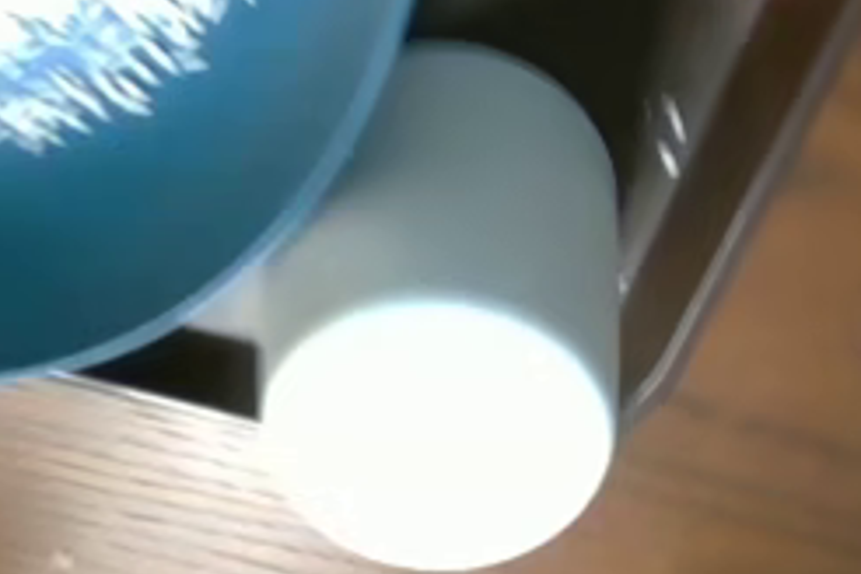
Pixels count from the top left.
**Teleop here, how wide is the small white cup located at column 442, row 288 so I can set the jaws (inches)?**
2.3 inches or so.

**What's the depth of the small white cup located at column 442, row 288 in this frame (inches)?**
Approximately 6.6 inches.

